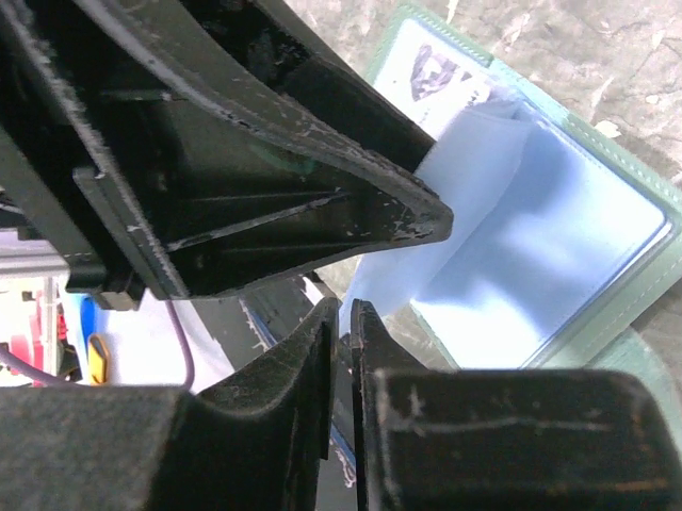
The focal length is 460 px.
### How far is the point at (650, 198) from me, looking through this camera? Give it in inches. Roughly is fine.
5 inches.

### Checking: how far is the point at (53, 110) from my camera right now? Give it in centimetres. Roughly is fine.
9 centimetres.

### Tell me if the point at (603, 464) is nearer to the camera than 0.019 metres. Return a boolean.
False

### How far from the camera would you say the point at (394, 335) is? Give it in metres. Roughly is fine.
0.23 metres.

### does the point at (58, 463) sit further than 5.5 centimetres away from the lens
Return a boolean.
False

